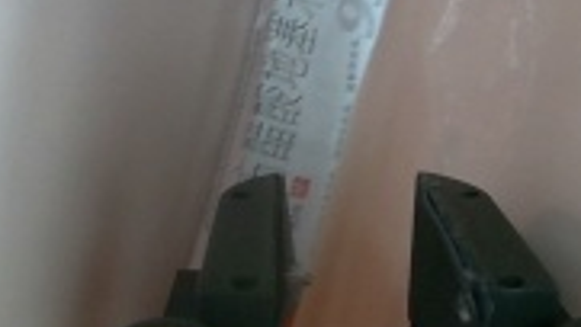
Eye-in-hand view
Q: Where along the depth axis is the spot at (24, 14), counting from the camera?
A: 12.4 centimetres
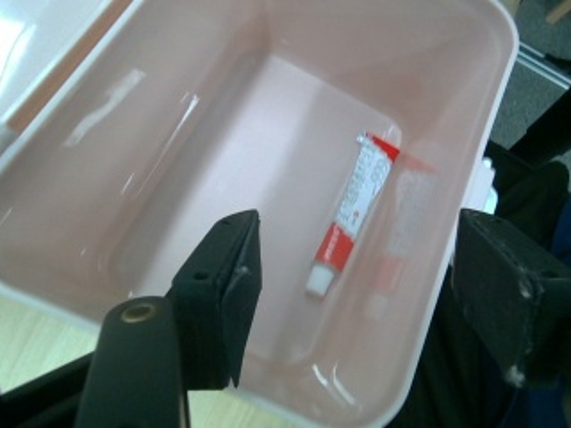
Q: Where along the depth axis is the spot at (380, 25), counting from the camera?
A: 24.0 centimetres
